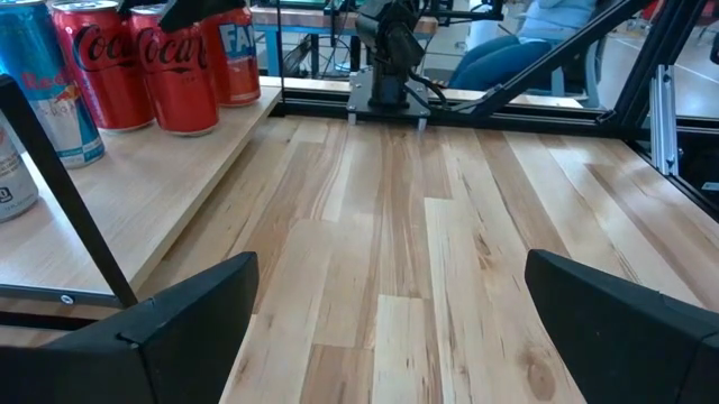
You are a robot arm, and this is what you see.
Input: Is a leftward sweep from the image centre the one that risks meeting the red beverage can located at (228,29)?
Output: yes
Input: Would it be wrong to say the gripper is to the right of the white can located at (18,189) in the wrist camera image?
Output: no
Input: Suppose the white can located at (18,189) and a cup placed at the exact middle of the image trade positions. Which way does the white can located at (18,189) travel, left or right?
Output: right
Input: Imagine walking toward the camera from a point far beyond both objects along its line of sight. Which would you reach second, the red beverage can located at (228,29) or the white can located at (18,189)?
Output: the white can
Input: By the rule that equal-sized things look smaller with distance, which of two equal-sized objects at these positions would seem largest, the red beverage can located at (228,29) or the white can located at (18,189)?
Output: the white can
